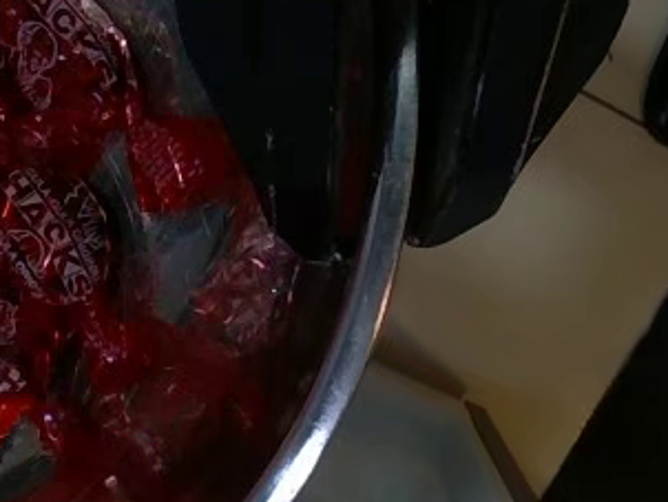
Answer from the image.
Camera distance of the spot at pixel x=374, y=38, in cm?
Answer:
7.8
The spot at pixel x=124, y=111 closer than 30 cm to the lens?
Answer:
yes
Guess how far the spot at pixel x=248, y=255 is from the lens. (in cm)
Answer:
13.2
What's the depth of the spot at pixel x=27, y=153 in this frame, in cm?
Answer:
15.8
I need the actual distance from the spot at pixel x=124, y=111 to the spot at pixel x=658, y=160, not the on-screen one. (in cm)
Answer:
60.0
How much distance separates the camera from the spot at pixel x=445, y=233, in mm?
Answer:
90
